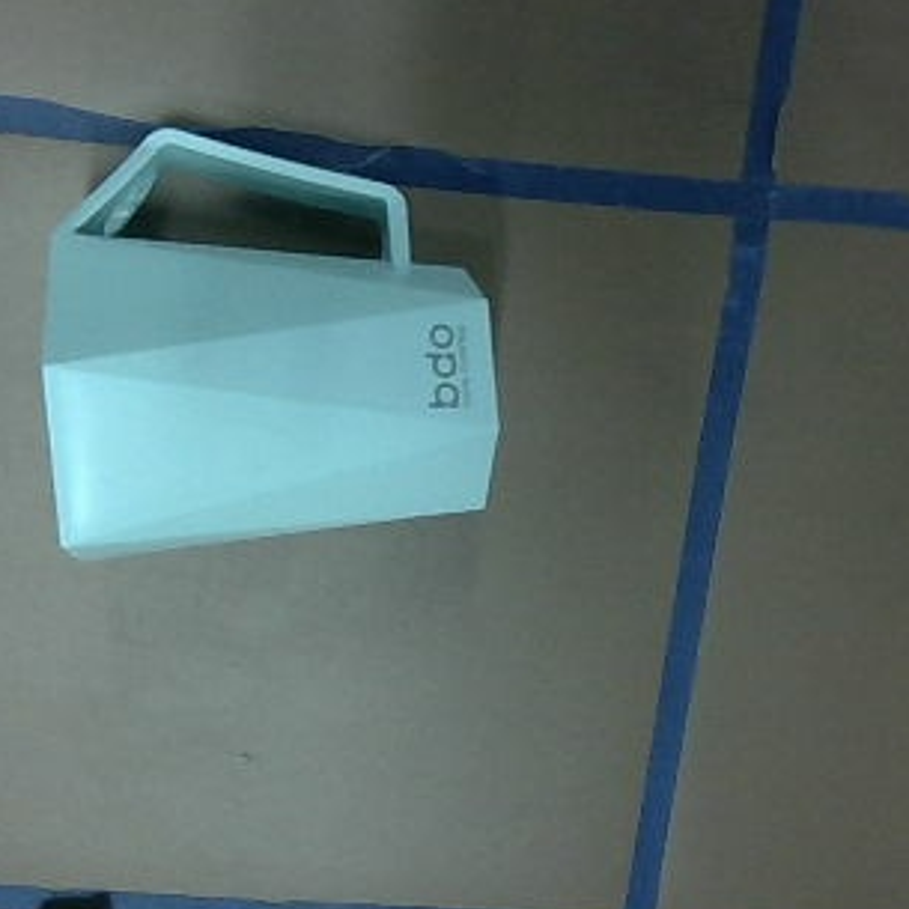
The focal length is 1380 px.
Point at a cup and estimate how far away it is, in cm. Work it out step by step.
Position in the image: (269, 406)
Edge pixels: (44, 353), (491, 304)
Apparent span = √((491 - 44)² + (353 - 304)²) = 450 px
Physical span ≈ 10.6 cm
Depth = focal length · physical span / apparent span = 1380 · 10.6 / 450 = 32.5 cm
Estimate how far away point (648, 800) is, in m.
0.435
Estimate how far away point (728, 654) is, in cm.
42.5
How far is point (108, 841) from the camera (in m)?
0.423
